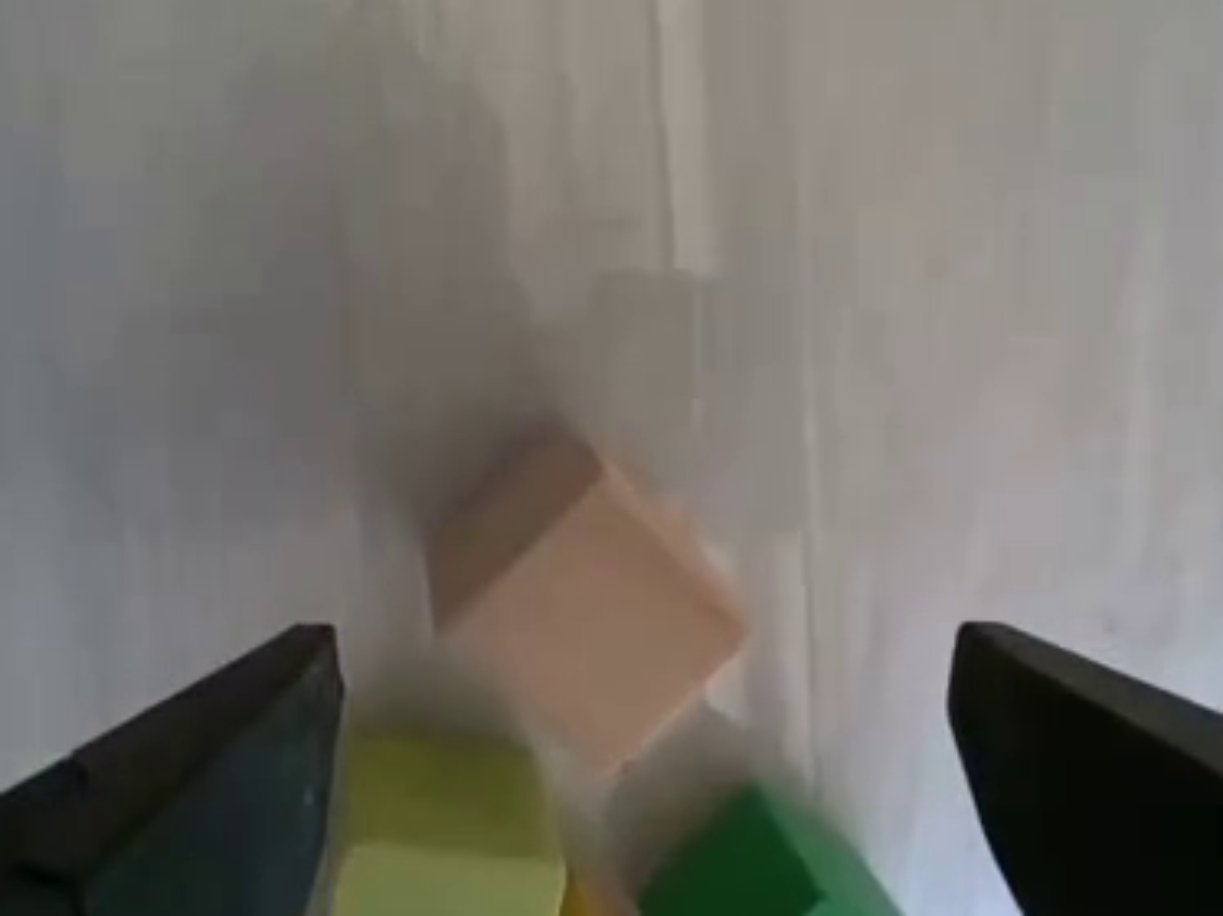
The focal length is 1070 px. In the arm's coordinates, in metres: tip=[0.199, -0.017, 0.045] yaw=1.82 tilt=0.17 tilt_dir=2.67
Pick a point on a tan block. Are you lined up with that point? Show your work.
Tan block: at (586, 606)
Where the gripper would land: (593, 608)
Gap right in the image ≈ -0.001 m
Gap up in the image ≈ 0.000 m
Image right, in the arm's axes = (cos(yaw), sin(yaw)) = (cos(1.82), sin(1.82)) = (-0.247, 0.969)
Image up, in the arm's axes = (-sin(yaw), cos(yaw)) = (-0.969, -0.247)
Move = gap right * image right + gap up * image up = -0.001 * (-0.247, 0.969) + 0.000 * (-0.969, -0.247) = (0.000, -0.001) m
Goal = tip + move = (0.199, -0.017) + (0.000, -0.001) = (0.199, -0.018) m
Distance to move = sqrt(0.000^2 + (-0.001)^2) = 0.001 m
Lined up (within 0.02 m)? 0.001 < 0.02, so yes
